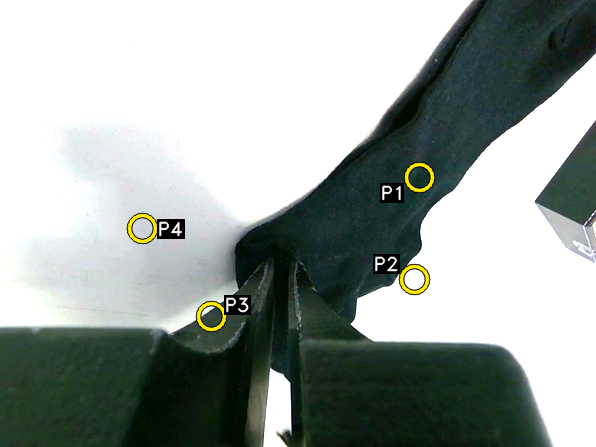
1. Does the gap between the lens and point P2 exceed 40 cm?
No.
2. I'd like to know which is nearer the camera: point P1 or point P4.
Point P4 is the nearer one.
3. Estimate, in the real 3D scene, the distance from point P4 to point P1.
Approximately 13.3 cm.
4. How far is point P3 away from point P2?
Best guess: 21.3 cm.
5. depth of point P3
Around 8.9 cm.
